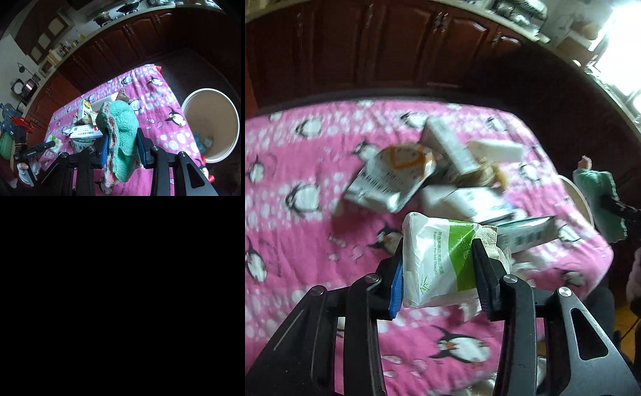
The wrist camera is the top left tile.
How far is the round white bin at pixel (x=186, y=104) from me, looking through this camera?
The round white bin at pixel (x=186, y=104) sits about 27 centimetres away.
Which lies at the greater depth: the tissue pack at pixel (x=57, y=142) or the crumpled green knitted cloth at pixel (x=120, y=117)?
The tissue pack is farther.
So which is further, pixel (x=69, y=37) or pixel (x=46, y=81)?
Pixel (x=69, y=37) is the more distant one.
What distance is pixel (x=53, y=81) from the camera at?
Maybe 105 centimetres.
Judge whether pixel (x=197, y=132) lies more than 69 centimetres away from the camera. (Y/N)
N.
